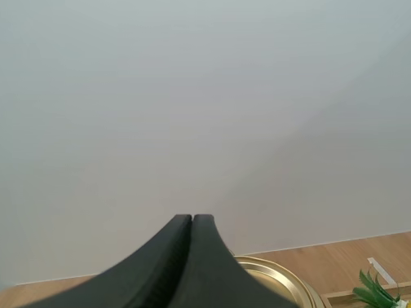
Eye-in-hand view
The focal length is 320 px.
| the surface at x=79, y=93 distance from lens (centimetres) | 47.9 |
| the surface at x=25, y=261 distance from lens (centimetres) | 57.1 |
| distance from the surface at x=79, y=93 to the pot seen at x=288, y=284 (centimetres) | 40.0 |
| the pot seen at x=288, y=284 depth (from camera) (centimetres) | 41.6 |
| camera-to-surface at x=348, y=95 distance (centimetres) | 50.3 |
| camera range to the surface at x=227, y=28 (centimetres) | 46.0 |
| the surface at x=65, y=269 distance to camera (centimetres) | 58.2 |
